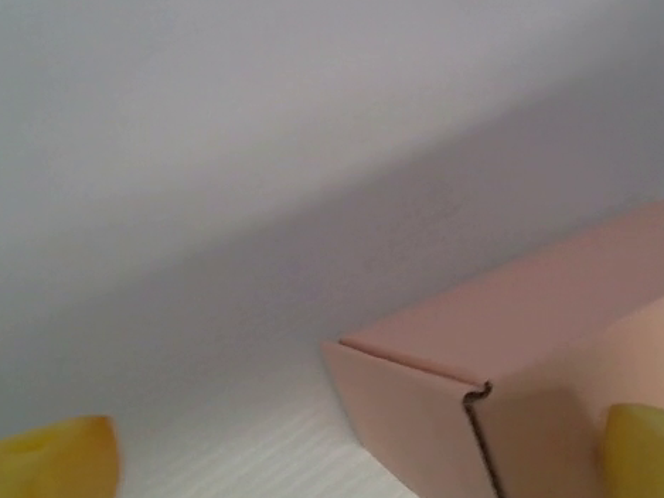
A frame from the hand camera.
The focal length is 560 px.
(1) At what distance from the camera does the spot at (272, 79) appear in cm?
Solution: 21.1 centimeters
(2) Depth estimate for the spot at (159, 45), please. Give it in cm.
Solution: 20.4 centimeters
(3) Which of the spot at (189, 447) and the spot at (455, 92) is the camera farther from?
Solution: The spot at (455, 92)
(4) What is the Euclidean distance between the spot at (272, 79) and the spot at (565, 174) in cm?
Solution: 12.7 centimeters
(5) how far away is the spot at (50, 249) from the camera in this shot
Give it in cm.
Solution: 18.0 centimeters
